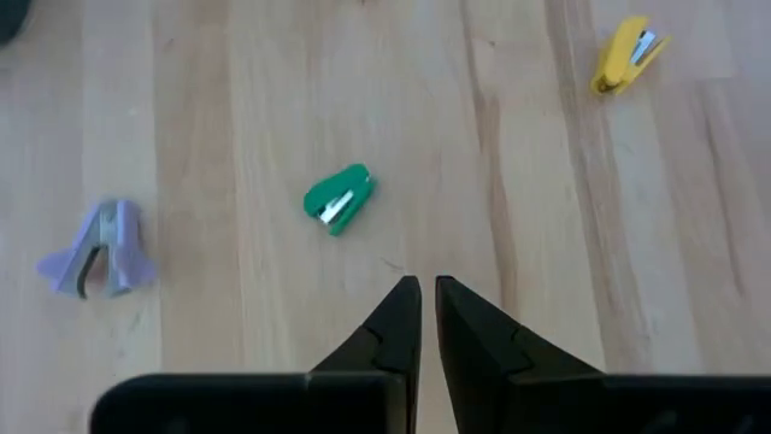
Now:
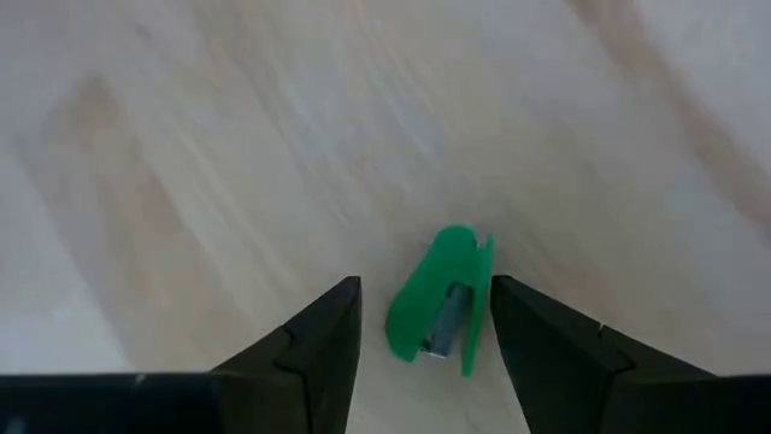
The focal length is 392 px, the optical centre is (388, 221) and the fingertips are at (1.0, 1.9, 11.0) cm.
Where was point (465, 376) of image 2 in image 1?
[331, 236]
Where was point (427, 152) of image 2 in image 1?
[370, 130]
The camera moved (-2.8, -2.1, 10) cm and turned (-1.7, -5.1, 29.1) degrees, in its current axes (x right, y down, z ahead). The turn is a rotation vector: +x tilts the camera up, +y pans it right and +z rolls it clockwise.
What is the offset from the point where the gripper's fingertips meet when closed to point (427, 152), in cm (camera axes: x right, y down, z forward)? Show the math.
Match in image 1: (370, 130)
Lens distortion: small
Without the rotation = (370, 130) rotated by (1.7, 5.1, -29.1) degrees = (358, 130)
Parallax in x = 358 - 427 = -69 px
Pixels from centre = 358 - 388 = -30 px
Depth = (focal length · move right - pixels from centre · move ahead) / parallax = (392 · (-2.8) - (-30) · 10) / (-69) = (-1097.6 - (-300)) / (-69) = -797.6 / (-69) = 11.6 cm
Right of the camera = (x - centre x) · depth / focal length = (427 - 388) · 11.6 / 392 = 1.2 cm
Down from the camera = (y - centre y) · depth / focal length = (152 - 221) · 11.6 / 392 = -2.0 cm
From the fingertips = (right, down, depth) - fingertips = (1.2, -2.0, 11.6) - (1.0, 1.9, 11.0) = (0.2, -3.9, 0.6) cm
Would closing now pinch that exact spot? no
